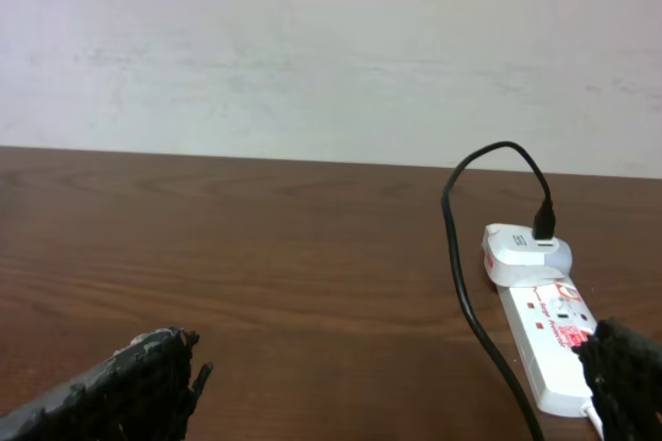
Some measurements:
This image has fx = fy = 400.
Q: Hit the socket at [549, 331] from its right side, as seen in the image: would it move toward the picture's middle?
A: yes
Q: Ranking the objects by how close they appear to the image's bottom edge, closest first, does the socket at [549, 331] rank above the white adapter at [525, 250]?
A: yes
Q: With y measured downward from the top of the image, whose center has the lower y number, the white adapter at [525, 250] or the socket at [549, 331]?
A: the white adapter
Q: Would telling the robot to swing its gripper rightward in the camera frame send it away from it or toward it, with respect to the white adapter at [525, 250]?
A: toward it
